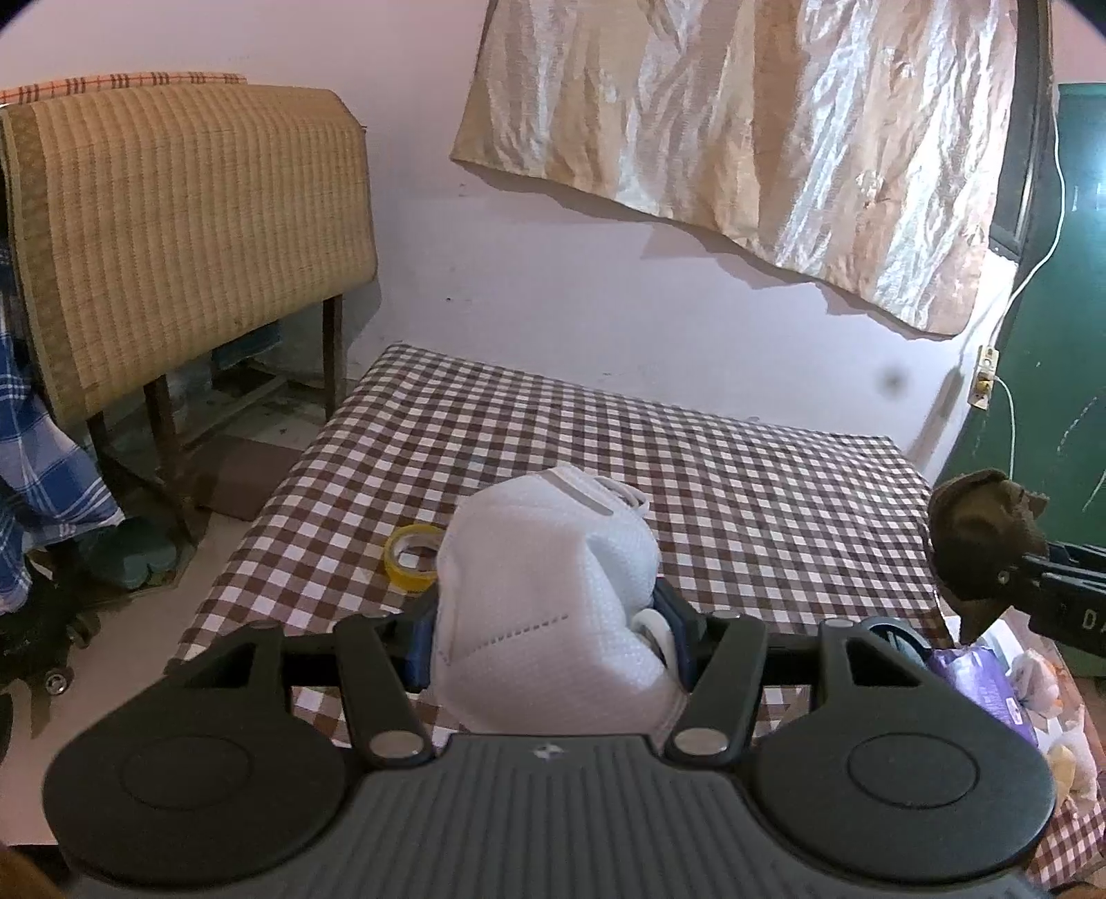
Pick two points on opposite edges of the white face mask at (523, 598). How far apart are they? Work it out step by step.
Physical span ≈ 5.1 cm
Endpoints: (440, 596), (652, 603)
Span in the image = √((652 - 440)² + (603 - 596)²) = 212 px
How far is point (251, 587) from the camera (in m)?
0.336
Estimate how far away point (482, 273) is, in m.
1.155
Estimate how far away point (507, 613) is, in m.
0.108
